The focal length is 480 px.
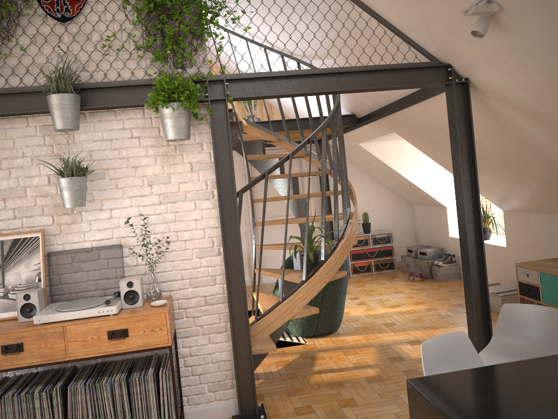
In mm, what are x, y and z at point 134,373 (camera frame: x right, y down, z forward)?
(-944, 1206, 3161)

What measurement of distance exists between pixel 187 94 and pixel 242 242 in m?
5.38

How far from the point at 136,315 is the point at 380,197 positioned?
20.8ft

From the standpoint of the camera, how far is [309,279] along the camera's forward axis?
3966 mm

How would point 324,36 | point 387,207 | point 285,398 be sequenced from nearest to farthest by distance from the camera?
point 285,398
point 324,36
point 387,207

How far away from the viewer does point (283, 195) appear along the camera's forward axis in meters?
5.25

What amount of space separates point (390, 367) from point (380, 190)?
484cm

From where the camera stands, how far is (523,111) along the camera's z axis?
3755 mm

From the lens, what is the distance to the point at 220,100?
355cm

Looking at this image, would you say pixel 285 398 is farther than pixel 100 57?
Yes

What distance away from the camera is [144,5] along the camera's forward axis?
346 centimetres

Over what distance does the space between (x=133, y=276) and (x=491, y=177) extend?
13.1 ft

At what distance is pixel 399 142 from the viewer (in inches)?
294

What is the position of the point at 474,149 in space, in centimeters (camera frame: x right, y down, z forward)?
(154, -31, 381)

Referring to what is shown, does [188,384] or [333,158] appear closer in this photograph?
[188,384]

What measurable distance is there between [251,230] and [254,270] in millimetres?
3582

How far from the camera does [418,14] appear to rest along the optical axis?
3442mm

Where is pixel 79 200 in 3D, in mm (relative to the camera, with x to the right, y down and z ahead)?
(-1334, 77, 3235)

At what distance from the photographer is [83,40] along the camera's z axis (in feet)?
11.4

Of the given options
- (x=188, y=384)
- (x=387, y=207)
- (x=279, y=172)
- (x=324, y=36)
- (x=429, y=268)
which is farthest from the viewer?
(x=387, y=207)

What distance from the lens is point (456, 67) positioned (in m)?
3.78

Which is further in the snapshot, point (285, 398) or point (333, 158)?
point (333, 158)

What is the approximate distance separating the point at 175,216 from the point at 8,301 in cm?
124
